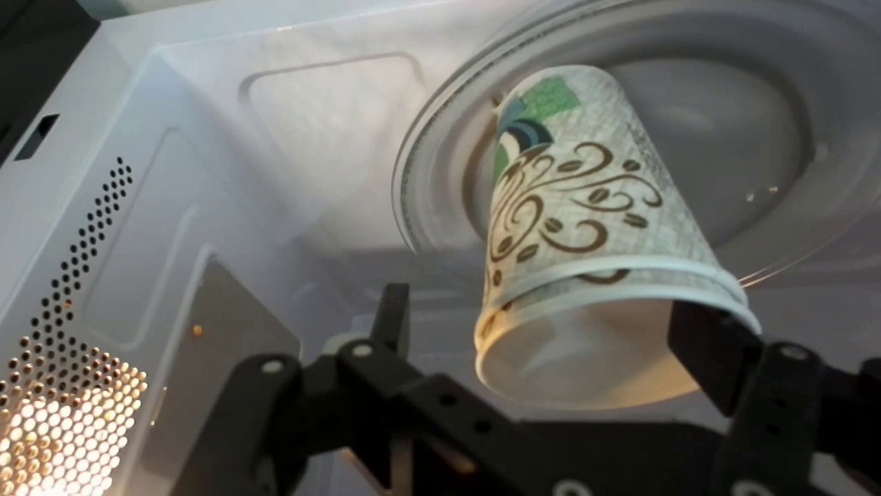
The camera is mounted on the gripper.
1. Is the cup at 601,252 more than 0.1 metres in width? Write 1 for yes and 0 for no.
0
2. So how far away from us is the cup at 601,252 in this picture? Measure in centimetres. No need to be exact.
14 centimetres
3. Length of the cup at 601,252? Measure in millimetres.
114 millimetres
